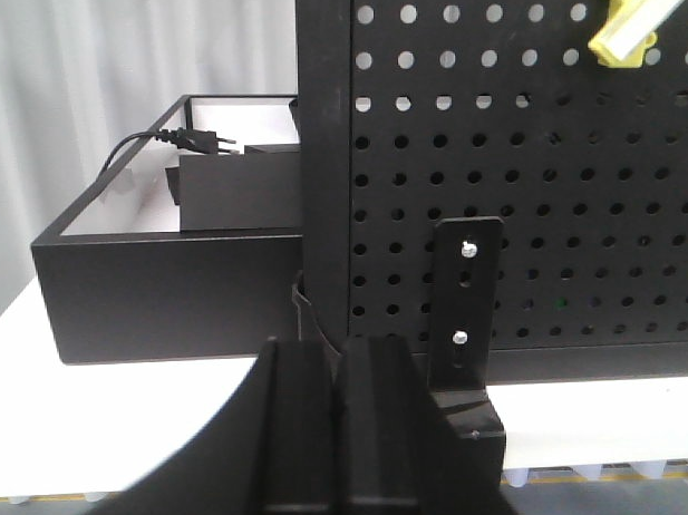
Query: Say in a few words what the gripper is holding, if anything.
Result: Nothing that can be seen.
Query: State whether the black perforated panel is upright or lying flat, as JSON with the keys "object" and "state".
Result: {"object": "black perforated panel", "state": "upright"}
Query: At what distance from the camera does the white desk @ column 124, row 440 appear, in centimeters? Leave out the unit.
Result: 25.5
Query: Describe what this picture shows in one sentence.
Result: A black perforated panel with a bracket screwed to it stands on a white surface beside a black box-like frame with a cable in it, with dark gripper fingers at the bottom and a yellow and white object at the top right.
